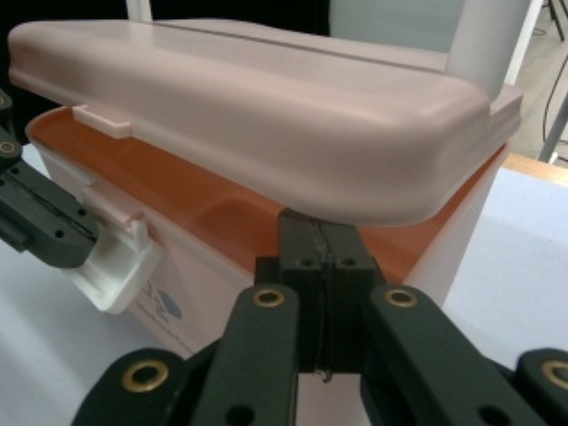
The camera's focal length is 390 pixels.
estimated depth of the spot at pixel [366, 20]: 1.66 m
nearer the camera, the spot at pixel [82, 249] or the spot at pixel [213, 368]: The spot at pixel [213, 368]
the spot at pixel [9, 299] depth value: 0.27 m
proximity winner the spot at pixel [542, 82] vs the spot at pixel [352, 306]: The spot at pixel [352, 306]
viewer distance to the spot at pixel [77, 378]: 0.23 m
